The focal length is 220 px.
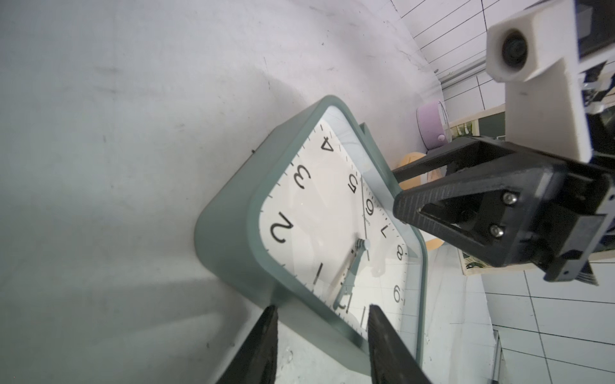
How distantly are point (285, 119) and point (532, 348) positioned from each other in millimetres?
824

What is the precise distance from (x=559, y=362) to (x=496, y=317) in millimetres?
132

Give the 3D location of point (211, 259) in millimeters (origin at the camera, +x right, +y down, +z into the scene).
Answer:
(-42, 24, 84)

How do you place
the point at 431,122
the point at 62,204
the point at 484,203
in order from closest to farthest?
1. the point at 62,204
2. the point at 484,203
3. the point at 431,122

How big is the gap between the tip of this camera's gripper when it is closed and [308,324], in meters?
0.007

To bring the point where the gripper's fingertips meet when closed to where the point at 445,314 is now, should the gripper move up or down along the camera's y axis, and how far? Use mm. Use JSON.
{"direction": "down", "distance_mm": 112}

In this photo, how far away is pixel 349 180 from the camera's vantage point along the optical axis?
0.131m

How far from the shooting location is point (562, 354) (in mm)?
520

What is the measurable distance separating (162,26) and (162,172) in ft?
0.201

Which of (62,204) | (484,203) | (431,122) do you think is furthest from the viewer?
(431,122)

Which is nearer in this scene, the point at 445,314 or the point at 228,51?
the point at 228,51

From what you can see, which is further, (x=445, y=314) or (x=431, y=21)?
(x=431, y=21)

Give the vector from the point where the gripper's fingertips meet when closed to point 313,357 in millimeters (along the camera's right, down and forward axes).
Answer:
(-3, 38, 28)

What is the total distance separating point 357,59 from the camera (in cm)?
24.4

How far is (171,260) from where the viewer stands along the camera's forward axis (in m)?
0.082

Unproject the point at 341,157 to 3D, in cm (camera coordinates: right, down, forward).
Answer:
(1.4, -1.9, 12.9)

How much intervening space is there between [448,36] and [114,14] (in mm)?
688

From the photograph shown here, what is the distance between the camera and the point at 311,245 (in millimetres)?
97

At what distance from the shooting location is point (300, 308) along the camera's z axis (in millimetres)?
84

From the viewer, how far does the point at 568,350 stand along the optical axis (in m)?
0.513

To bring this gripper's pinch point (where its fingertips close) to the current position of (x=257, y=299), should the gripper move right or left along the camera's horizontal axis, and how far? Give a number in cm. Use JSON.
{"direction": "left", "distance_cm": 2.7}

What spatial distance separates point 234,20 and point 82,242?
122 mm

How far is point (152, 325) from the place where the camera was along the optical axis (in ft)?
0.245

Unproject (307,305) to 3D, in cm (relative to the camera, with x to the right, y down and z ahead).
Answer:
(-0.4, 3.9, 8.0)

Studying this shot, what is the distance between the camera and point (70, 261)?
0.064 m

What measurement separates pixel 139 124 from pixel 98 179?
23 mm
